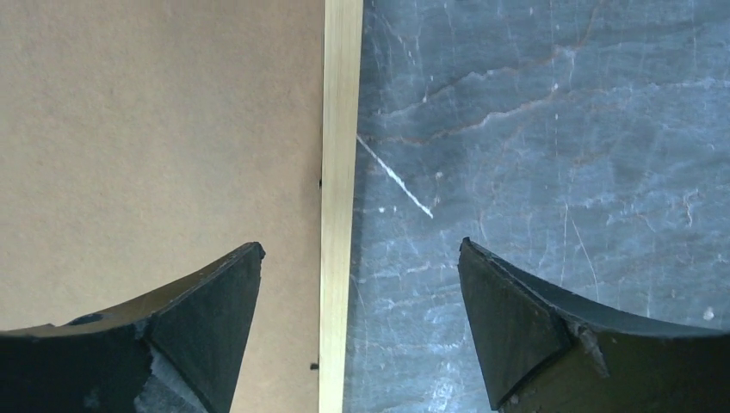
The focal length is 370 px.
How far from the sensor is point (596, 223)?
0.686ft

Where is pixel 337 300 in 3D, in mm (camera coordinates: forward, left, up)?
(214, 14, -53)

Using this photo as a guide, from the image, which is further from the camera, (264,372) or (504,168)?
(264,372)

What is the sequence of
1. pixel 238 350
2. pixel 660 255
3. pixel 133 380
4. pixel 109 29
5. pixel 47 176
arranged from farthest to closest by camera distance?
pixel 660 255 → pixel 47 176 → pixel 109 29 → pixel 238 350 → pixel 133 380

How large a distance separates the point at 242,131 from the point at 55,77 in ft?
0.267

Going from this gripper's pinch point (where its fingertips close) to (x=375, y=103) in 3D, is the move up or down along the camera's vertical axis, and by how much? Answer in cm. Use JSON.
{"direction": "up", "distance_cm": 6.7}

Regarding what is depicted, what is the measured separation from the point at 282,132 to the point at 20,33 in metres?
0.114

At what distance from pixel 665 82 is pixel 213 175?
0.740ft

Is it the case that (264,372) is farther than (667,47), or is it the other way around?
(264,372)

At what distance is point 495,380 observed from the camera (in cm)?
10.3

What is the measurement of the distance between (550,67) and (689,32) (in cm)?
6.4

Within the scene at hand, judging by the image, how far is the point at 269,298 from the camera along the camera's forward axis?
213 millimetres

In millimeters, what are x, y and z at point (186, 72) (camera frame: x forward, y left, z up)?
(164, 78, 60)

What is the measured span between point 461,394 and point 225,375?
0.669 ft

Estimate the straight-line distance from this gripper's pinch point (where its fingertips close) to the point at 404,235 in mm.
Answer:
62

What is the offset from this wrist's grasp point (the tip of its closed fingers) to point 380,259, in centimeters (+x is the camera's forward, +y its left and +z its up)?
(6.3, -1.1, -1.3)

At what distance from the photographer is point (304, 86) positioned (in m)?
0.173

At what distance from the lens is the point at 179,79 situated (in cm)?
16.4

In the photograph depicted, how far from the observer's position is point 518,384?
0.290 ft

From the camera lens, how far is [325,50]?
0.164 meters

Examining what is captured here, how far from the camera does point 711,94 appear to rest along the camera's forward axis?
0.603 feet

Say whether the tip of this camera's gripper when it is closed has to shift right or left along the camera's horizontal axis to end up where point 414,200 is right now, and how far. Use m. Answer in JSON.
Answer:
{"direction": "right", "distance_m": 0.029}

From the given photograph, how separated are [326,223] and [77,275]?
140 millimetres

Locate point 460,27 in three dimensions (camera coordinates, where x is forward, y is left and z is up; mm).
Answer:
(167, -44, 82)

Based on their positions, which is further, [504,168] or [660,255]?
[660,255]

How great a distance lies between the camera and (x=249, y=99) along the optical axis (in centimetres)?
17.1

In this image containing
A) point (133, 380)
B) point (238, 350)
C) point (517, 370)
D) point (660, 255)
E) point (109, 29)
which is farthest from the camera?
point (660, 255)
